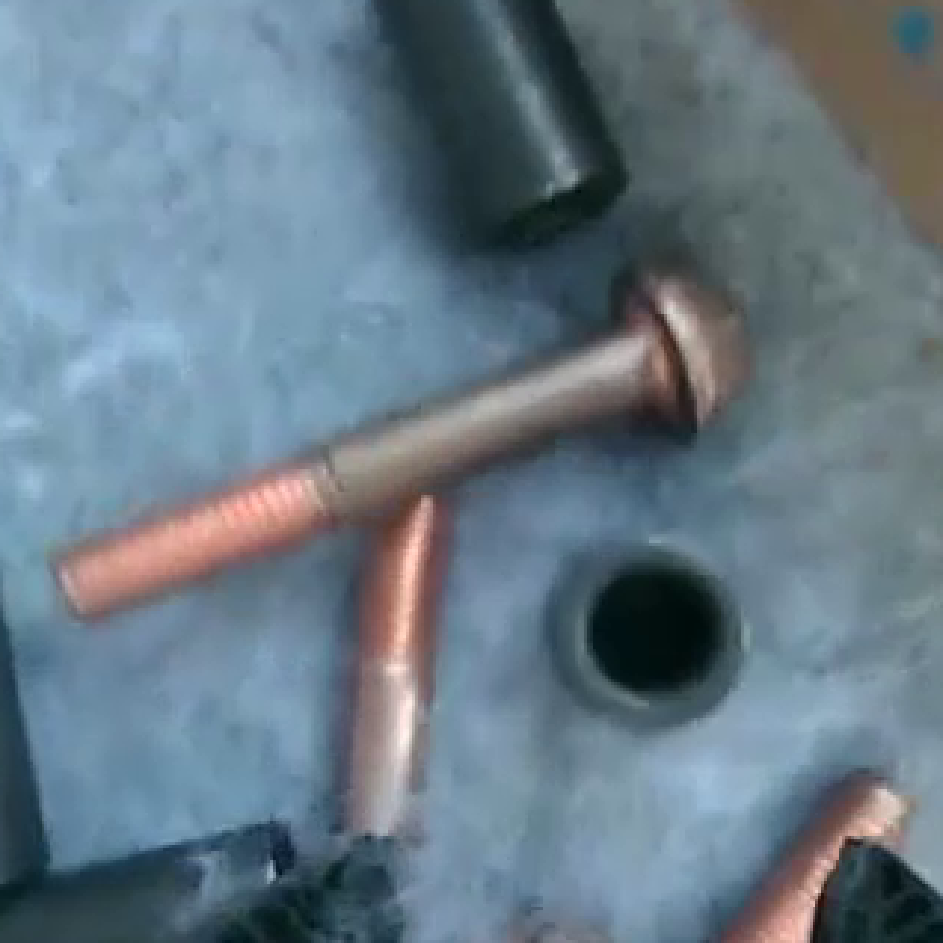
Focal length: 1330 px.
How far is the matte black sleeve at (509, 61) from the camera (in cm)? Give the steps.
Actual size ≈ 1.8 cm
Edges: (409, 100), (570, 38)
Size in the image = √((570 - 409)² + (100 - 38)²) = 173 px
Distance = focal length × actual size / size in the image = 1330 × 1.8 / 173 = 13.8 cm
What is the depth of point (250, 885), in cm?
13.8
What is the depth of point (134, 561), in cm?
13.3
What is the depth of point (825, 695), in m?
0.151
